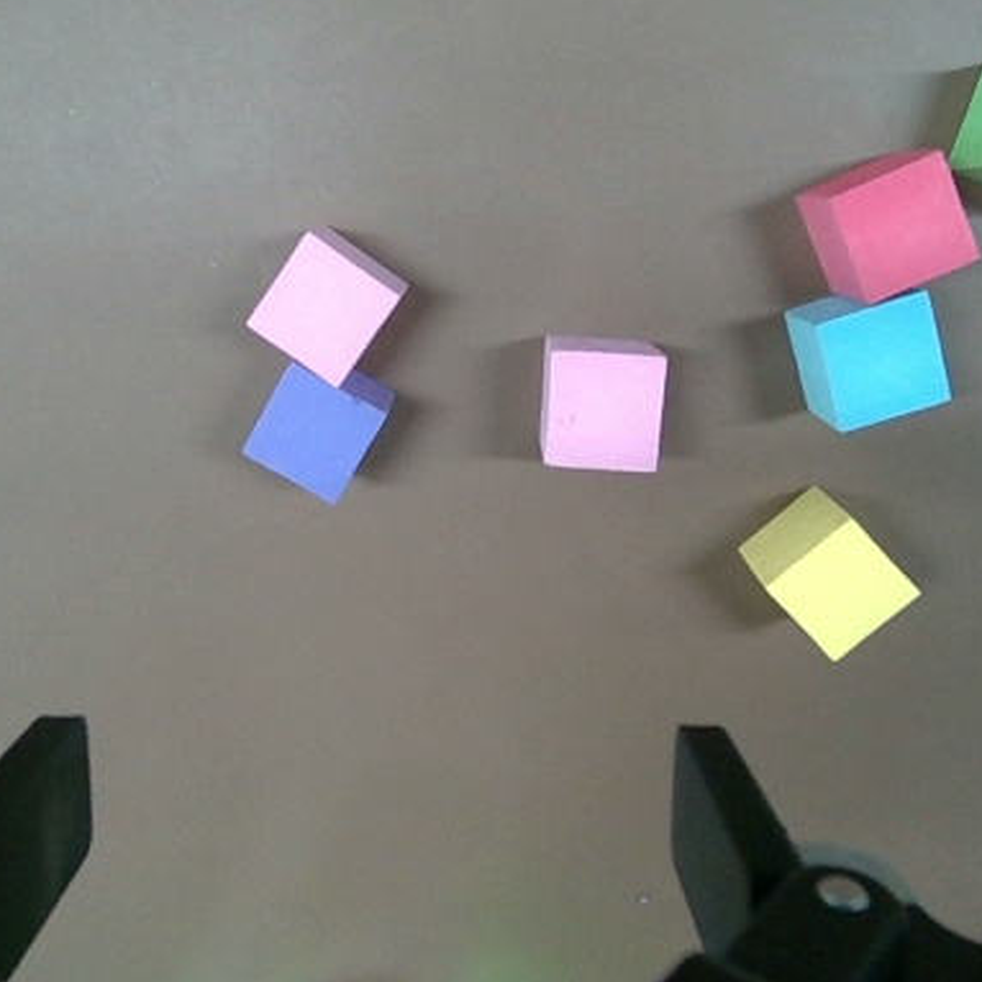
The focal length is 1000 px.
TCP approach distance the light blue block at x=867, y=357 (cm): 35.7
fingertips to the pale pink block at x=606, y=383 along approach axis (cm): 36.3
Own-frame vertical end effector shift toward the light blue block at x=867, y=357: up
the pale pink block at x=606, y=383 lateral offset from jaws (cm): right: 9.3
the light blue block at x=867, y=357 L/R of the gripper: right
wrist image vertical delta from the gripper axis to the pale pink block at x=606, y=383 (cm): up: 4.0
